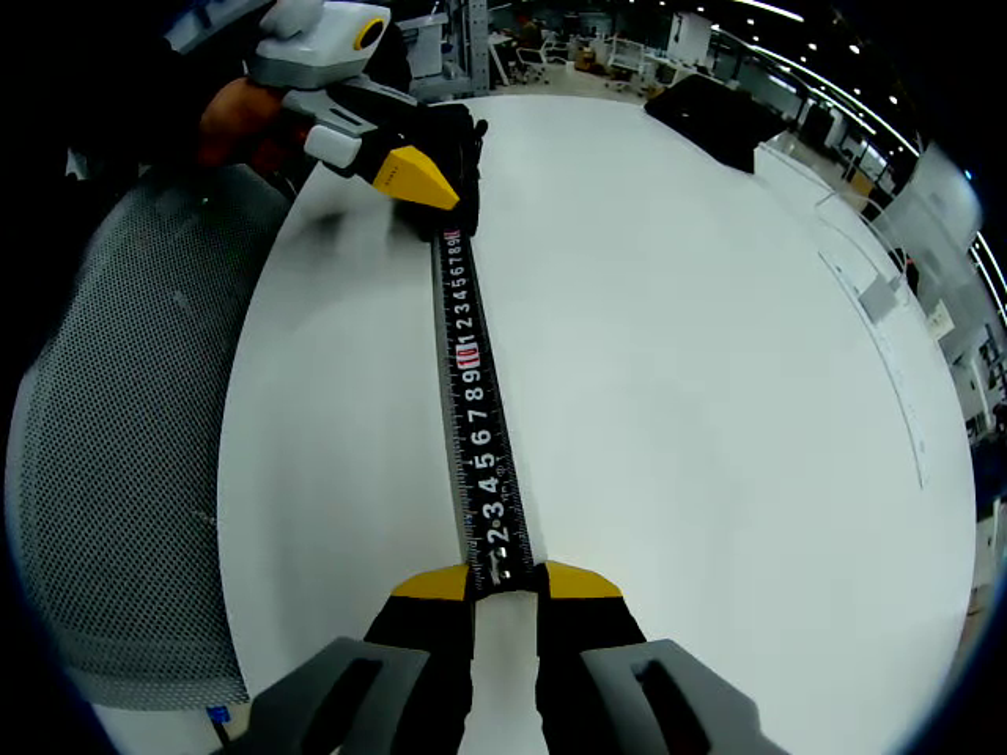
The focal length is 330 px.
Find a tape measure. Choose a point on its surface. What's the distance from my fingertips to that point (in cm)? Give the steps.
Where the fingertips would meet: at (517, 551), depth ~ 12.5 cm
Tape measure: at (480, 460), depth ~ 12.2 cm
Forward = object depth - fingertip depth = 12.2 - 12.5 = -0.3 cm
Right of the fingertips ~ -1.4 cm
Down from the fingertips ~ -3.9 cm
Straight-line distance = sqrt(forward**2 + right**2 + down**2) = sqrt((-0.3)**2 + (-1.4)**2 + (-3.9)**2) = 4.2 cm
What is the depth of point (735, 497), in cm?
13.2
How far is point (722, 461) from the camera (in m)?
0.140
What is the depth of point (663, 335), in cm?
16.7
